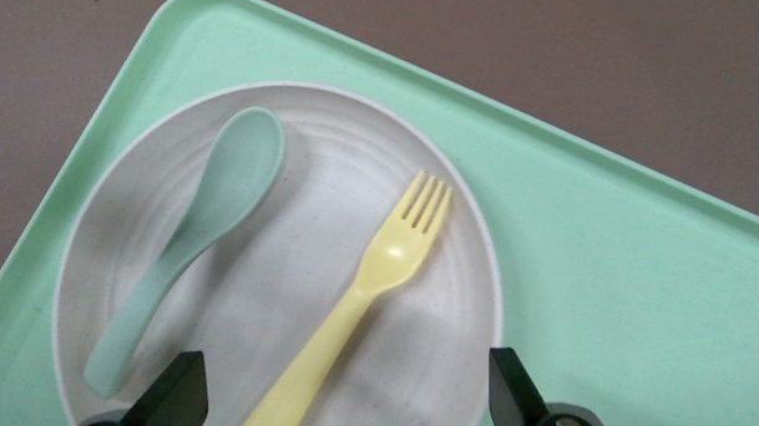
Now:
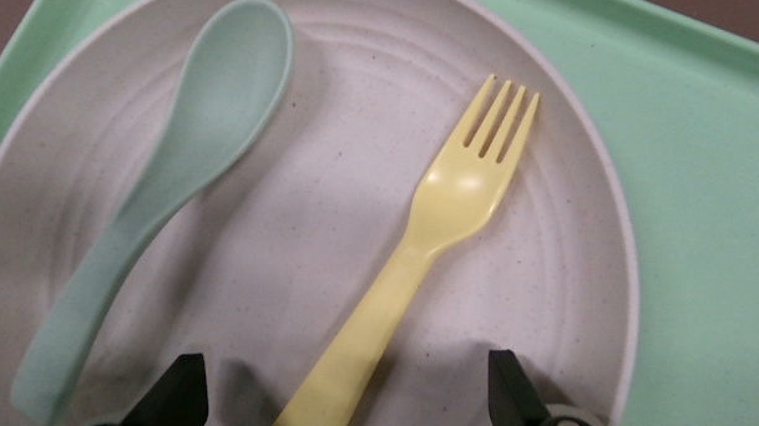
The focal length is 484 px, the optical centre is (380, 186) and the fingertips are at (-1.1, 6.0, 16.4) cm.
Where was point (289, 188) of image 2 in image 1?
[279, 240]
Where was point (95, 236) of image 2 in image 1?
[143, 265]
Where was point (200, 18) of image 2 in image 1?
[221, 116]
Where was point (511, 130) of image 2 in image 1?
[434, 210]
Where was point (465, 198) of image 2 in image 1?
[398, 258]
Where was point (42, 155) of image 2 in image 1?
[110, 208]
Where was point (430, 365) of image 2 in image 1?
[368, 373]
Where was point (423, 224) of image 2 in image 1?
[367, 274]
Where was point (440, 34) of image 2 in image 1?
[388, 138]
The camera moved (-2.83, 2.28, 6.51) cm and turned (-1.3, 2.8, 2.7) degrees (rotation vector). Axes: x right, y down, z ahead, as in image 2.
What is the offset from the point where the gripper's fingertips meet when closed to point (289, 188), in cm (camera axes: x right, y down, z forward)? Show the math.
In image 1: (279, 240)
Lens distortion: small
Without the rotation = (279, 240) rotated by (1.3, -2.8, -2.7) degrees = (257, 235)
Parallax in y = 235 - 188 = 47 px
Pixels from centre = 235 - 186 = 49 px
Depth = (focal length × move down - pixels from centre × move ahead) / parallax = (484 × 2.28 - 49 × 6.51) / 47 = (1103.52 - 318.99) / 47 = 784.53 / 47 = 16.7 cm
Right of the camera = (x - centre x) × depth / focal length = (289 - 380) × 16.7 / 484 = -3.1 cm
Down from the camera = (y - centre y) × depth / focal length = (188 - 186) × 16.7 / 484 = 0.1 cm
From the fingertips = (right, down, depth) - fingertips = (-3.1, 0.1, 16.7) - (-1.1, 6.0, 16.4) = (-2.0, -5.9, 0.3) cm
Would closing now pinch that exact spot? no
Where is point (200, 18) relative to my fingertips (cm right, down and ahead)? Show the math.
In image 1: (221, 116)
Lens distortion: small
Without the rotation = (221, 116) rotated by (1.3, -2.8, -2.7) degrees = (190, 112)
Parallax in y = 112 - 18 = 94 px
Pixels from centre = 112 - 186 = -74 px
Depth = (focal length × move down - pixels from centre × move ahead) / parallax = (484 × 2.28 - (-74) × 6.51) / 94 = (1103.52 - (-481.74)) / 94 = 1585.26 / 94 = 16.9 cm
Right of the camera = (x - centre x) × depth / focal length = (200 - 380) × 16.9 / 484 = -6.3 cm
Down from the camera = (y - centre y) × depth / focal length = (18 - 186) × 16.9 / 484 = -5.9 cm
From the fingertips = (right, down, depth) - fingertips = (-6.3, -5.9, 16.9) - (-1.1, 6.0, 16.4) = (-5.2, -11.9, 0.5) cm
Would closing now pinch that exact spot? no
